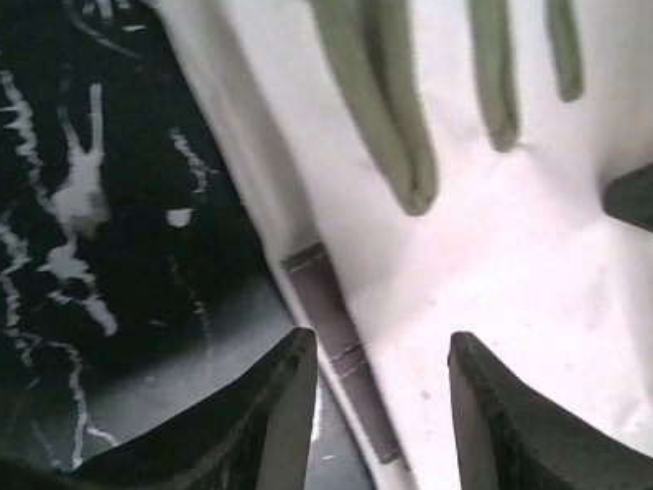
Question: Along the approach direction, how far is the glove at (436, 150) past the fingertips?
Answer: 2.4 inches.

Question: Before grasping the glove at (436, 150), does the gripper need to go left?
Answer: no

